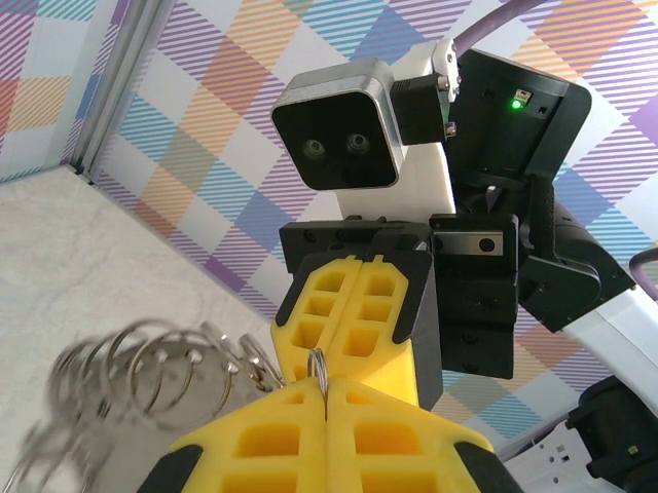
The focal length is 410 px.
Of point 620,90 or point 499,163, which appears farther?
point 620,90

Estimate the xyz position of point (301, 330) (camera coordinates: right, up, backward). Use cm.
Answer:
(-0.7, -2.8, -13.8)

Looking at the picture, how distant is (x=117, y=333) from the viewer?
0.545 metres

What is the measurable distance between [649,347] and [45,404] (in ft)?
1.841

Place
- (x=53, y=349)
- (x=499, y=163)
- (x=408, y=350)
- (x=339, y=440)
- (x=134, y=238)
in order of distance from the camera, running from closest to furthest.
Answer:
(x=339, y=440) → (x=408, y=350) → (x=499, y=163) → (x=53, y=349) → (x=134, y=238)

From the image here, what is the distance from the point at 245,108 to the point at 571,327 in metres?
0.569

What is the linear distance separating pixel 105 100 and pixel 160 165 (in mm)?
137

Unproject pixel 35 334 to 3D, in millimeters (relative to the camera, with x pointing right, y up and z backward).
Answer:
(-346, -104, -481)

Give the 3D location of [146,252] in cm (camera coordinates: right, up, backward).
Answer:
(-29.9, -0.7, -68.0)

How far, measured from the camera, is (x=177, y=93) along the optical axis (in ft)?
2.219

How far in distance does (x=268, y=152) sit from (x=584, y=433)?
1.868 feet

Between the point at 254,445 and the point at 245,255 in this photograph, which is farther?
the point at 245,255

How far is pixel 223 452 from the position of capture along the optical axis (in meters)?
0.061

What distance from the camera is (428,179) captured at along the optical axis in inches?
6.34

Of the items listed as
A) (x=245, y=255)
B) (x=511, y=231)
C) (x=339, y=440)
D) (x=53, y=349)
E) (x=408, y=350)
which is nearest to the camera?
(x=339, y=440)

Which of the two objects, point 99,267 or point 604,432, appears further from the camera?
point 99,267

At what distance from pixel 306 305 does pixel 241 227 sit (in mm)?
636

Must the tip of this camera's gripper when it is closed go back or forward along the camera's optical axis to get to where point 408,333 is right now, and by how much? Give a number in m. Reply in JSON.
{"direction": "forward", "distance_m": 0.026}

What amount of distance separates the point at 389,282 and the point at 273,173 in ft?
1.922

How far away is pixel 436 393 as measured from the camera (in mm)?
143

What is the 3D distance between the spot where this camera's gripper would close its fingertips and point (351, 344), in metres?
0.036

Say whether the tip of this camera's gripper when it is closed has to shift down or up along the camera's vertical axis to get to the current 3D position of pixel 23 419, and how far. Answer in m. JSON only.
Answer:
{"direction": "down", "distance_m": 0.144}

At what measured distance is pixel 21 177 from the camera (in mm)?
632

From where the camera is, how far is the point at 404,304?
0.128 metres

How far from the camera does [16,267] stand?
1.717ft

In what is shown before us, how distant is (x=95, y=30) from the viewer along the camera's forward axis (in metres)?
0.577

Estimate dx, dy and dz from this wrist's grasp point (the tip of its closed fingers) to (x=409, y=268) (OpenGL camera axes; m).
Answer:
(0.029, 0.028, -0.046)
